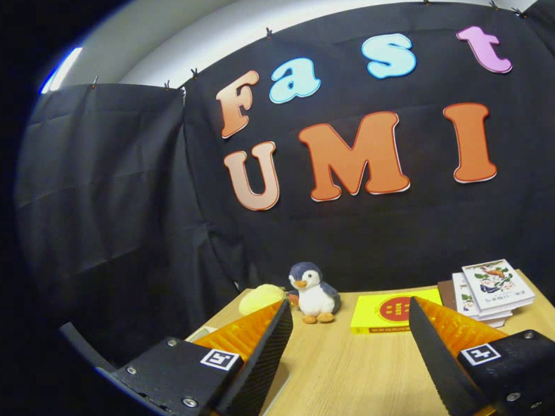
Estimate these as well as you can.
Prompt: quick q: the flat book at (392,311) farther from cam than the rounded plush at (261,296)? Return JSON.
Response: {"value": false}

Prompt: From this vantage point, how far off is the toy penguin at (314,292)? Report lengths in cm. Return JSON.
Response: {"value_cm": 64.0}

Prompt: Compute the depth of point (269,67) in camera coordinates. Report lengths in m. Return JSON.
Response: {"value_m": 0.866}

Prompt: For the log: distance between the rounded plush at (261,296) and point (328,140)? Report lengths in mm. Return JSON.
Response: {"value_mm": 649}

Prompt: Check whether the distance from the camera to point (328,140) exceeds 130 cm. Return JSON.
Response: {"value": false}

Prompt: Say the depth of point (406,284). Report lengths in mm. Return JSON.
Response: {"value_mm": 706}

